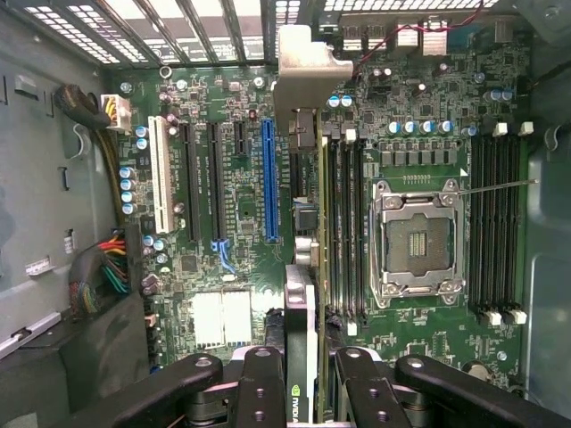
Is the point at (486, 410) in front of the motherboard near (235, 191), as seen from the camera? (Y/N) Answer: Y
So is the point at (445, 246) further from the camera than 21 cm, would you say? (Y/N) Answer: Y
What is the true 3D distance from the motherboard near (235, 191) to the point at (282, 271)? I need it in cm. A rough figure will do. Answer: Roughly 7 cm.
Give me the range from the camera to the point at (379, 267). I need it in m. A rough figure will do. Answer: Its depth is about 0.28 m.
